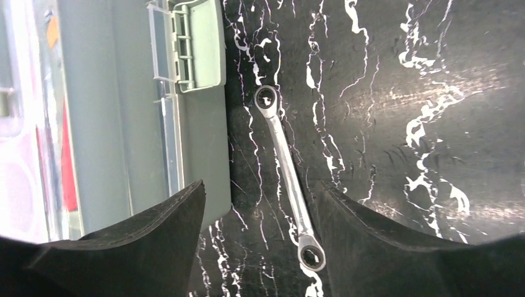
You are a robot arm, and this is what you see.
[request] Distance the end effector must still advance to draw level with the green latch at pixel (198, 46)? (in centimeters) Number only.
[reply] 17.2
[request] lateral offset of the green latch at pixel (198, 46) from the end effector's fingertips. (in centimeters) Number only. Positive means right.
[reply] -5.5
